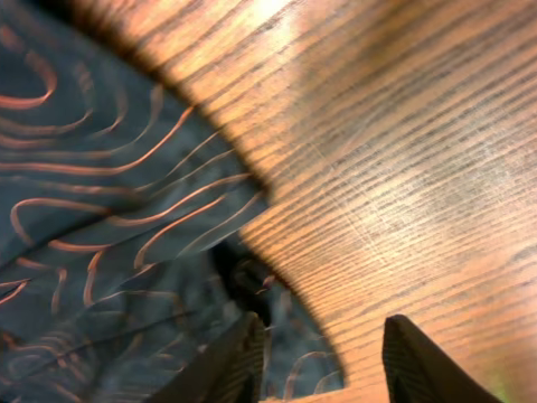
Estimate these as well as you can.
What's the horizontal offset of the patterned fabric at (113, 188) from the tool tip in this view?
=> About 9.4 cm left.
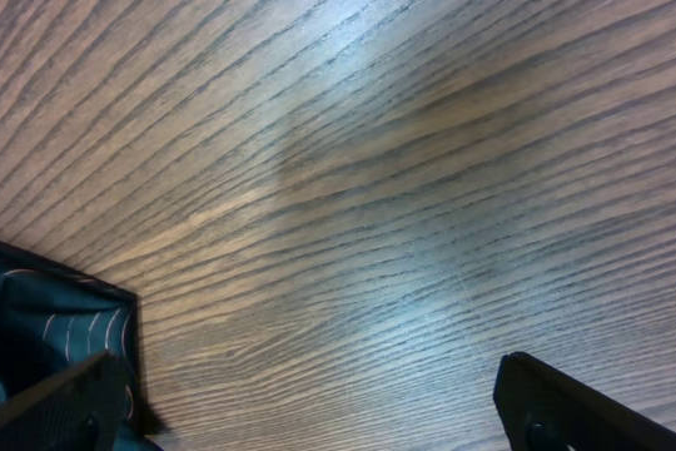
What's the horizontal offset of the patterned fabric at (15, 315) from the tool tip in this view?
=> About 15.7 cm left.
